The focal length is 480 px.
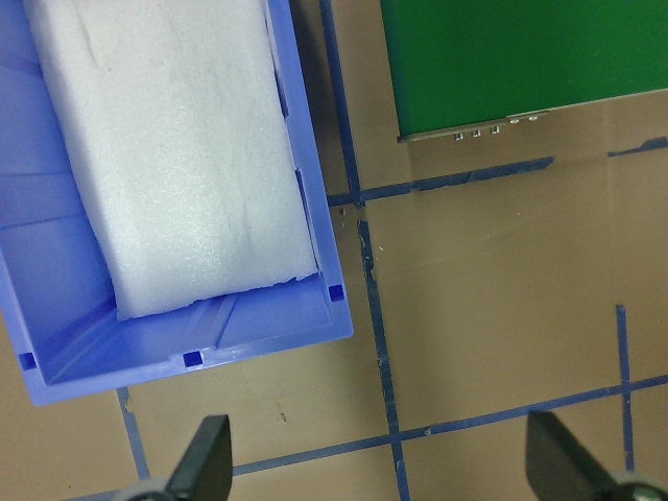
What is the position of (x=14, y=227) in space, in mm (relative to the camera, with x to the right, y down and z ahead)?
(-199, -16, 298)

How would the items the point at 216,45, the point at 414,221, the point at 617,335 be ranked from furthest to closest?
the point at 617,335, the point at 414,221, the point at 216,45

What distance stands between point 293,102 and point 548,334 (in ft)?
1.123

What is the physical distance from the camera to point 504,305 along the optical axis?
0.463 metres

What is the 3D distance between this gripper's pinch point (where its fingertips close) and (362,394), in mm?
313

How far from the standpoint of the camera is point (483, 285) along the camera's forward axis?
18.00 inches

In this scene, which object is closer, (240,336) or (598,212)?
(240,336)

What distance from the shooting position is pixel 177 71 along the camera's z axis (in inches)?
14.41

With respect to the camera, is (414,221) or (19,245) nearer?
(19,245)

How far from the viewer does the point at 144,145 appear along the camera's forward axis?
372mm

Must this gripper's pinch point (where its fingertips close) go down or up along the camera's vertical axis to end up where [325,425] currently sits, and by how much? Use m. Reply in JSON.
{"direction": "down", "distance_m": 0.109}

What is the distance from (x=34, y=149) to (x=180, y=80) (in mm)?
113

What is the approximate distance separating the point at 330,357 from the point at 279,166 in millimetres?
185

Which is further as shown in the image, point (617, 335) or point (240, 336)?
point (617, 335)

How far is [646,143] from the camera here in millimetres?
451

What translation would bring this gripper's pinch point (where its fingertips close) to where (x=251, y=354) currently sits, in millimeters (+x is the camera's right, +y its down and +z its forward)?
(-66, 6, 141)

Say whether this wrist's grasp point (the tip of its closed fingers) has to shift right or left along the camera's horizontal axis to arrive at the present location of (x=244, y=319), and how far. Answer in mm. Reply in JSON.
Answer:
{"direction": "left", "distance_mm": 78}

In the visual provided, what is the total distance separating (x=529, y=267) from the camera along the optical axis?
45.9 cm

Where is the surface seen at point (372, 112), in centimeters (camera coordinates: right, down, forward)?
(3.1, -12.2, 42.0)

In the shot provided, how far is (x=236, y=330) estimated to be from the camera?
328mm

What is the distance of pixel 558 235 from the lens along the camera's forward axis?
1.498ft

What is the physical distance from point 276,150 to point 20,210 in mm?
179

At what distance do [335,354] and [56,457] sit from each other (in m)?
0.273

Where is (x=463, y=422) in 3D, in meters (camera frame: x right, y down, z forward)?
(0.126, 0.168, 0.479)

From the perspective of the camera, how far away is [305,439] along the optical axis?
46.5cm

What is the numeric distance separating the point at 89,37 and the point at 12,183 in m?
0.129

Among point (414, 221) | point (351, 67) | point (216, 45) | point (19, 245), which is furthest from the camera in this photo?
point (414, 221)
